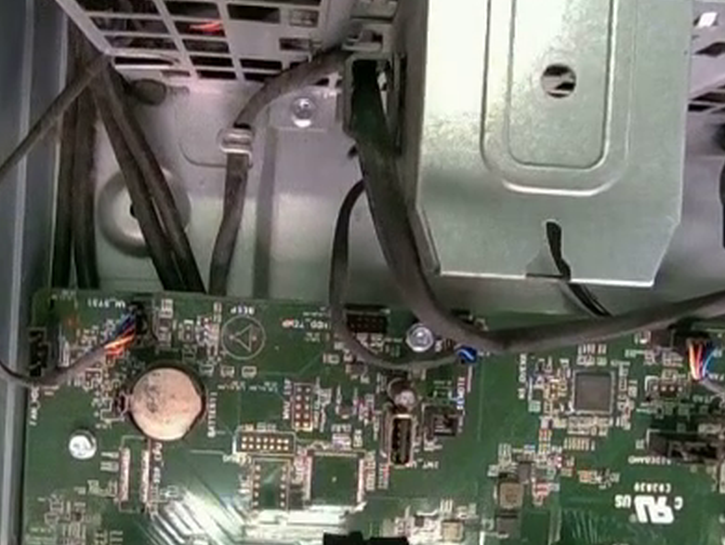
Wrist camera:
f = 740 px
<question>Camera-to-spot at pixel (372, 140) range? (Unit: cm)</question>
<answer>~14.0 centimetres</answer>
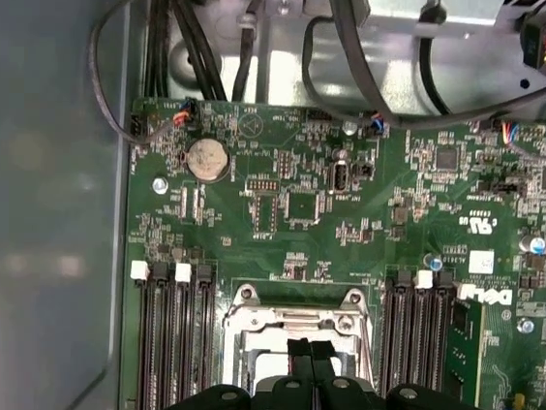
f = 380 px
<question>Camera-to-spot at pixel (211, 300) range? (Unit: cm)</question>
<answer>~19.5 centimetres</answer>
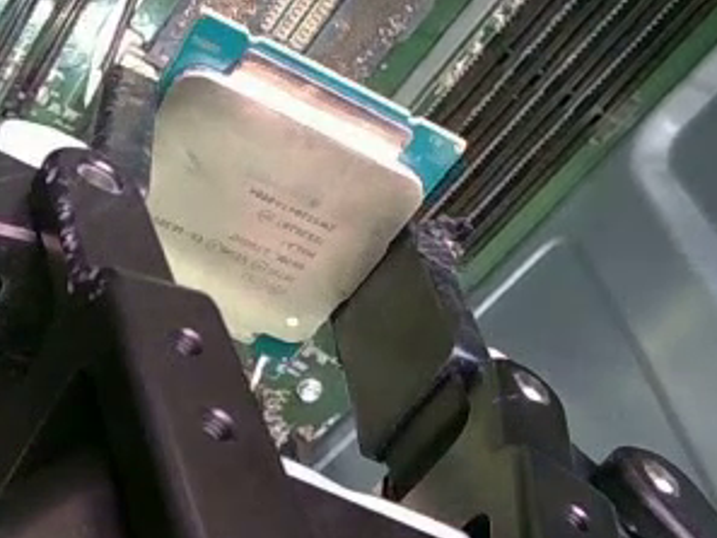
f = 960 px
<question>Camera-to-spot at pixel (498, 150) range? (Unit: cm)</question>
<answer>~25.5 centimetres</answer>
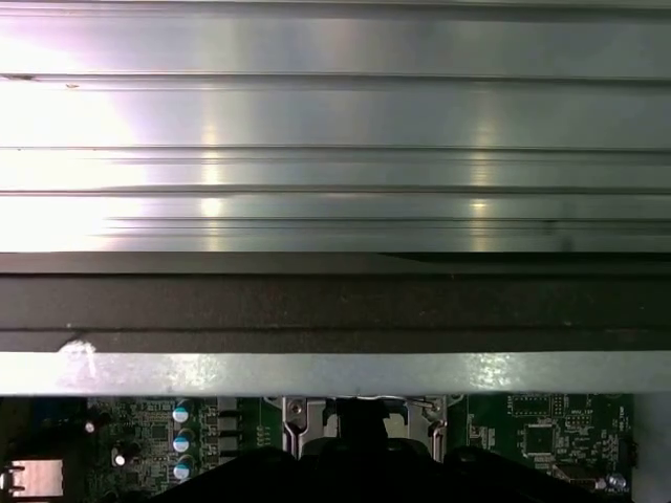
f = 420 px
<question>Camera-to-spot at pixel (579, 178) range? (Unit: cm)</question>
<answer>~22.5 centimetres</answer>
